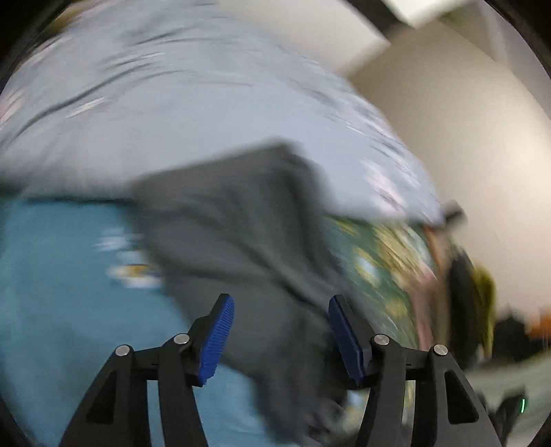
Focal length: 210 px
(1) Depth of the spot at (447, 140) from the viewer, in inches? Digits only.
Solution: 49
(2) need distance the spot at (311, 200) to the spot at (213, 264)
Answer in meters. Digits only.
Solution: 0.18
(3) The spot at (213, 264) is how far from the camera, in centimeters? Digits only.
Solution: 25
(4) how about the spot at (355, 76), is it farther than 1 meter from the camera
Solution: yes
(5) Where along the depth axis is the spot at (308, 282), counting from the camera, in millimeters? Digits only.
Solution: 316
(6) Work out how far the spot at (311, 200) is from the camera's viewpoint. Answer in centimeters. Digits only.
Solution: 33
